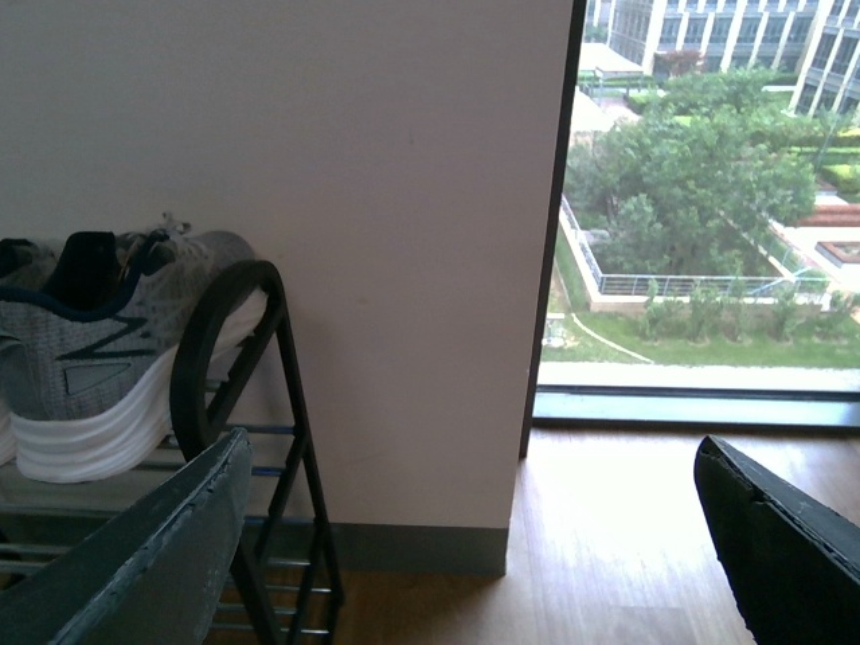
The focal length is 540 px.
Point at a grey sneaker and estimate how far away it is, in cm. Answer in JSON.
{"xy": [88, 341], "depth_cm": 29.6}
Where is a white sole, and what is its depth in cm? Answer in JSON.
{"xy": [90, 449], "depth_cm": 30.1}
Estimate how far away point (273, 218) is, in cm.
49.0
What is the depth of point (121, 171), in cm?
46.9
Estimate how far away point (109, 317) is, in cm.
29.9
